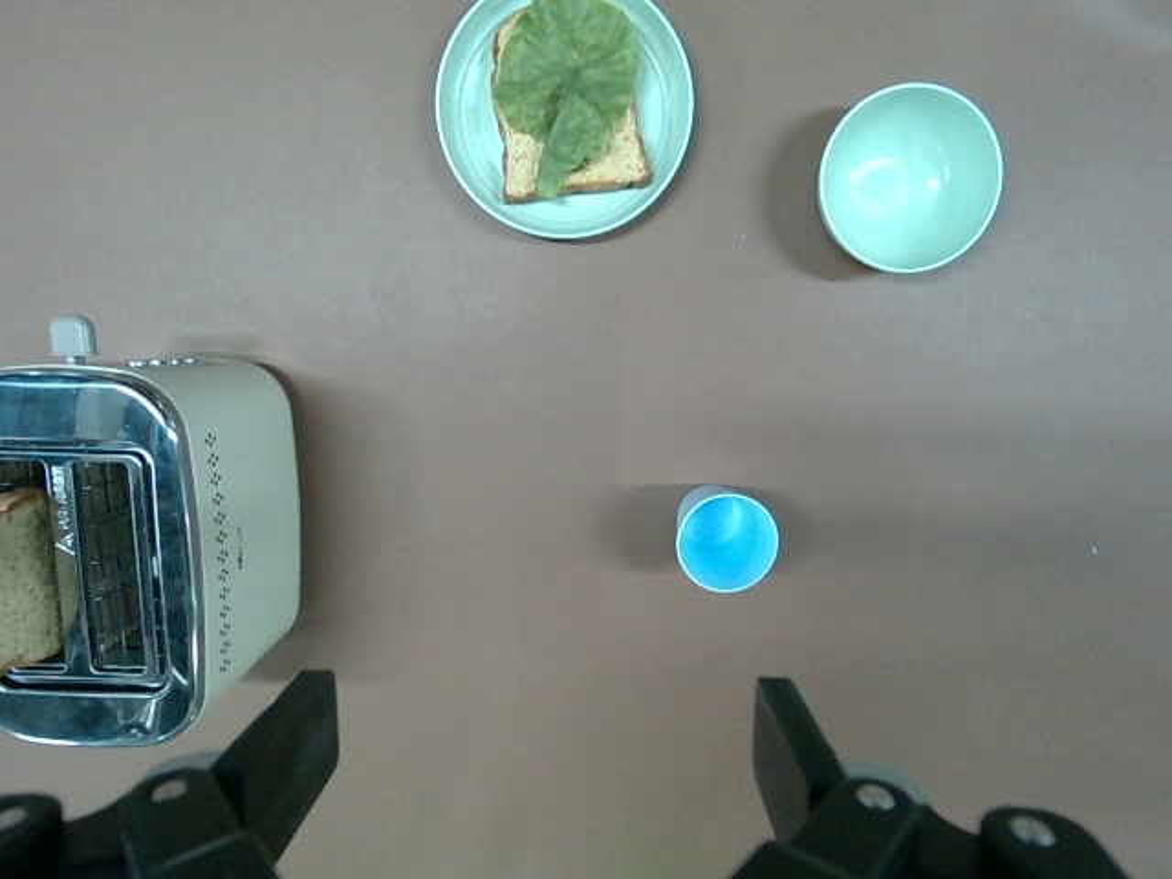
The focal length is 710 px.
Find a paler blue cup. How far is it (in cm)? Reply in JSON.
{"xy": [726, 531], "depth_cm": 59.6}
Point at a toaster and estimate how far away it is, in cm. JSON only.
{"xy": [160, 458], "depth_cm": 43.4}
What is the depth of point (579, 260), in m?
0.586
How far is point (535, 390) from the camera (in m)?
0.603
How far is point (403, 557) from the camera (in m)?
0.627
